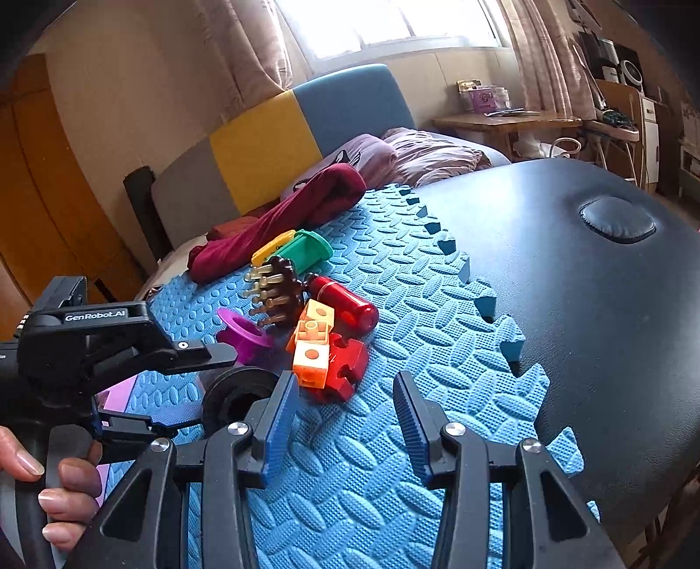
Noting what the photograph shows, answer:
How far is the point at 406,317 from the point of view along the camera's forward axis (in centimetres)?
19.8

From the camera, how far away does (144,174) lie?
0.922 meters

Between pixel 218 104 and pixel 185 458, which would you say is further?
pixel 218 104

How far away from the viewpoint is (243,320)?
0.226 meters

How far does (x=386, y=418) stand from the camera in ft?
0.478

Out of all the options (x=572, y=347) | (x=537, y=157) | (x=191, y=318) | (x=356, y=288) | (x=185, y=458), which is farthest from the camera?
(x=537, y=157)

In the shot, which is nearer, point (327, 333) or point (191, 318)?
point (327, 333)

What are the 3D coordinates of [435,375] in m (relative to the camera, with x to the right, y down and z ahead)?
(0.056, 0.043, 0.154)

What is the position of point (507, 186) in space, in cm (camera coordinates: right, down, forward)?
(26.3, -19.2, 34.2)

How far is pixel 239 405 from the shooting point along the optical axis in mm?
150

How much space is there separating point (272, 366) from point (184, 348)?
88mm

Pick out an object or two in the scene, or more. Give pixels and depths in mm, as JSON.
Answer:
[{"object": "orange blocks", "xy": [313, 346], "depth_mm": 155}]

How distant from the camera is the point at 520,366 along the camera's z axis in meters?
0.150

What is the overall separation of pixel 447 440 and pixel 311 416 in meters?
0.109

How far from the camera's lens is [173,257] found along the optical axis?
0.762 meters

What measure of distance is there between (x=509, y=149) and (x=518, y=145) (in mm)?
118

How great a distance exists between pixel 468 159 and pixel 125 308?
0.595m

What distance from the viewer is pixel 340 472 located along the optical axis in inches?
5.08
